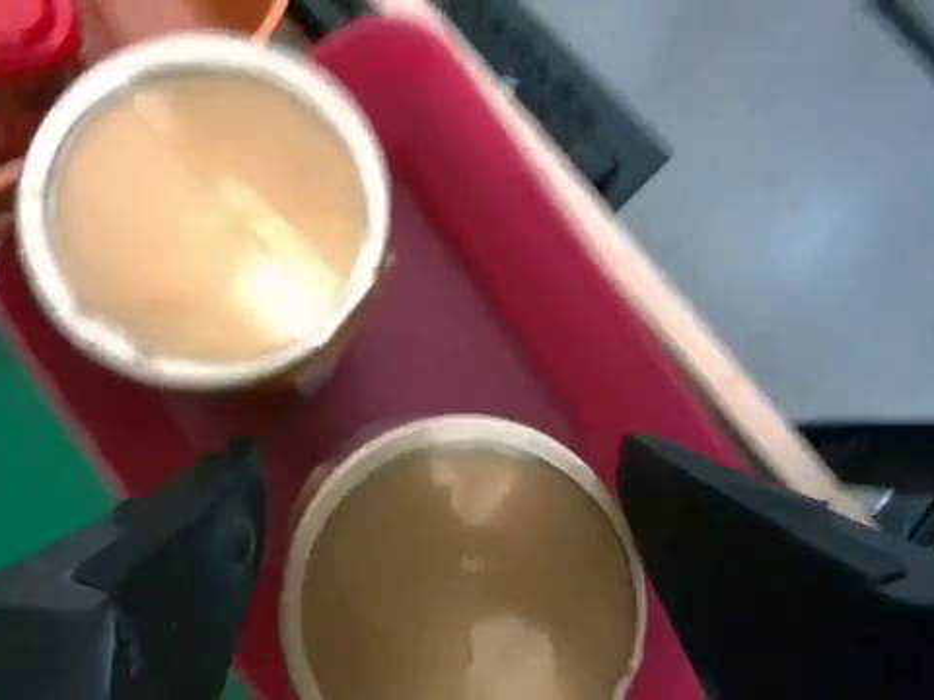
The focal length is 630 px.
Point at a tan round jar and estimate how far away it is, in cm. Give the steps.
Pixel: (464, 564)
Opposite edges: (288, 560), (639, 560)
Size in the image = 639 - 288 = 351 px
Real size ≈ 5.3 cm
Distance from the camera = focal length · real size / size in the image = 630 · 5.3 / 351 = 9.5 cm
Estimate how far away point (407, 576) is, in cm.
9.4
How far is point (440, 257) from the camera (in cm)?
21.4
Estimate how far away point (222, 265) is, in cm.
10.0
